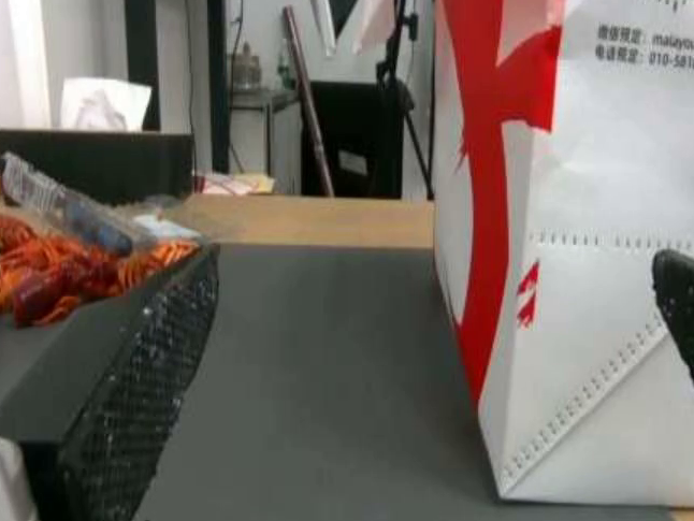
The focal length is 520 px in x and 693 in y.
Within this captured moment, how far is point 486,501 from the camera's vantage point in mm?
243

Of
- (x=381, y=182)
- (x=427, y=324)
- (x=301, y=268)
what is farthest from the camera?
(x=381, y=182)

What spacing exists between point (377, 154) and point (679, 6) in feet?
8.323

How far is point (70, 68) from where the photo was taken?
0.879 metres

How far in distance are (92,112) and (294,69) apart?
1.967m

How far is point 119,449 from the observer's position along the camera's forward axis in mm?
84

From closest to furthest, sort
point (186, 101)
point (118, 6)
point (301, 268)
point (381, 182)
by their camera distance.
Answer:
point (301, 268) < point (118, 6) < point (186, 101) < point (381, 182)

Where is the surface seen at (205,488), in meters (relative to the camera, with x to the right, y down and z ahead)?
(-0.068, 0.083, 0.261)

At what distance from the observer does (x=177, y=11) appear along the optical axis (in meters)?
1.144

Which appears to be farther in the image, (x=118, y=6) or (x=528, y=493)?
(x=118, y=6)

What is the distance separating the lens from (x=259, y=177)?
1.449 metres

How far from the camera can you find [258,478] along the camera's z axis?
0.877ft

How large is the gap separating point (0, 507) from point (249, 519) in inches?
7.37

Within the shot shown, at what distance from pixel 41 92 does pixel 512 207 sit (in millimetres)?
827

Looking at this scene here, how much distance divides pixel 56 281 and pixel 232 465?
23.2 cm

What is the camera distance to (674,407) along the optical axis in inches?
8.48

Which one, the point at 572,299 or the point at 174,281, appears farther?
the point at 572,299

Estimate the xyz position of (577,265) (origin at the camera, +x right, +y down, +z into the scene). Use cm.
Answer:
(9.6, 0.2, 20.8)

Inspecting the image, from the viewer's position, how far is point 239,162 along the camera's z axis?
6.121ft

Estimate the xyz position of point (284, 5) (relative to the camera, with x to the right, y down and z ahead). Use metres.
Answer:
(-0.318, -0.987, 2.666)

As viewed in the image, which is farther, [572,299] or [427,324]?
[427,324]

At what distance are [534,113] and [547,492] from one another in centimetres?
12.7

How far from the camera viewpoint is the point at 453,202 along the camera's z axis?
1.054 feet
